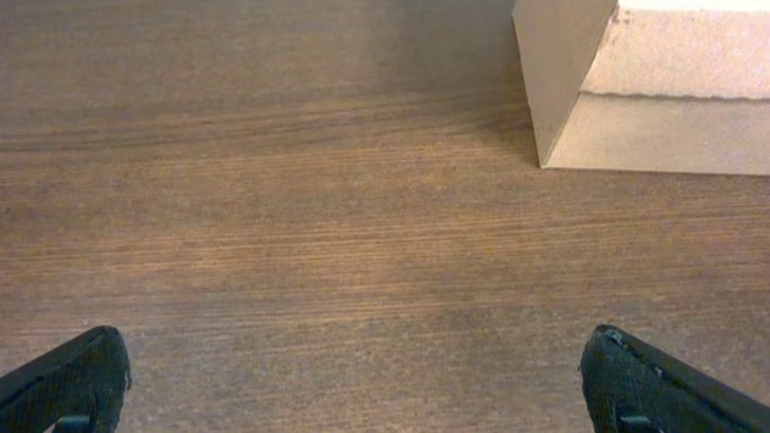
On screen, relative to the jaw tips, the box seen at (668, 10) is higher.
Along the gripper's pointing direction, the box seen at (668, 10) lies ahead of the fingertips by 0.101 m.
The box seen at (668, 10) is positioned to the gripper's right.
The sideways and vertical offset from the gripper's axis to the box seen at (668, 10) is 0.108 m to the right and 0.055 m up.
